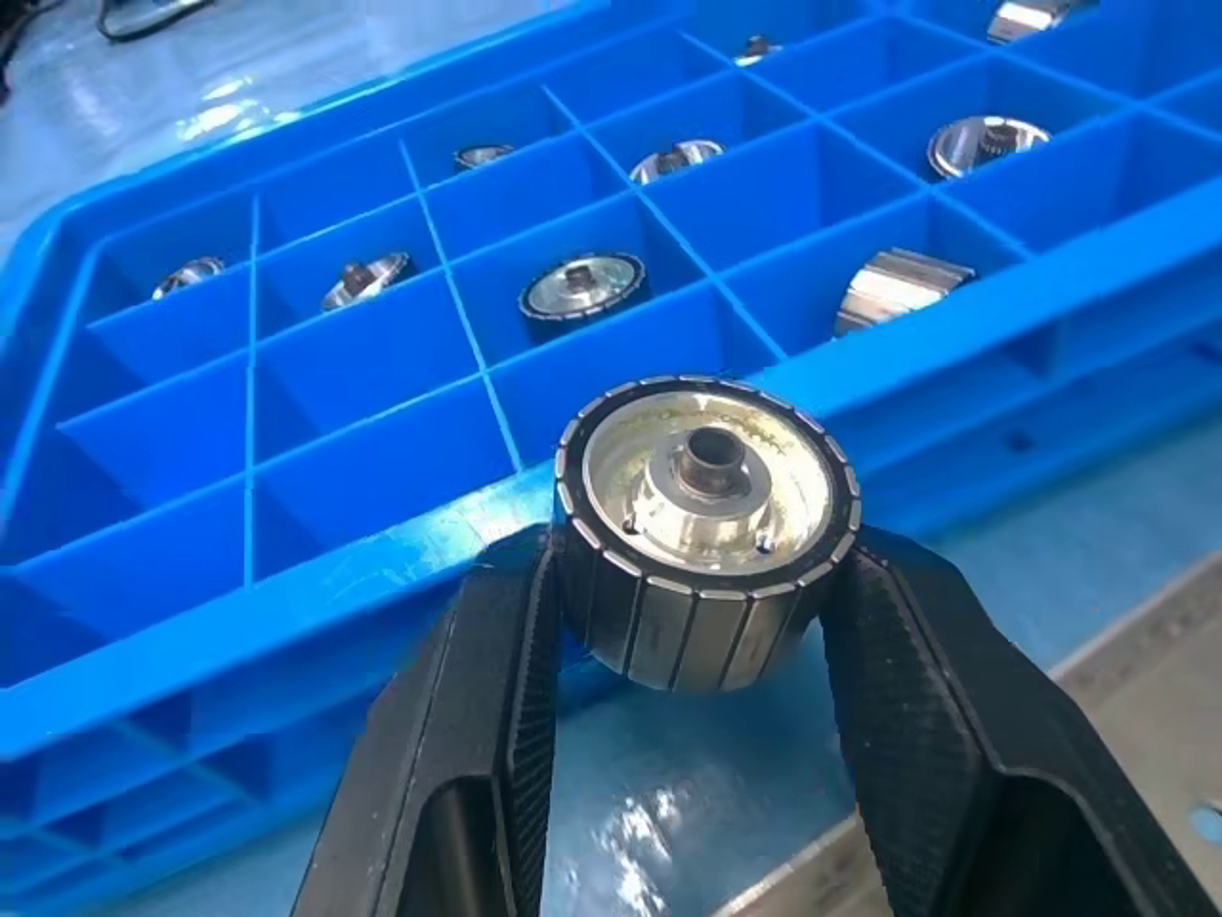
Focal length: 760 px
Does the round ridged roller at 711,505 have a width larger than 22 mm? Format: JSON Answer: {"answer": true}
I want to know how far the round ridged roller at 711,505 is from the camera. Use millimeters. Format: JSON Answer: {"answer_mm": 85}
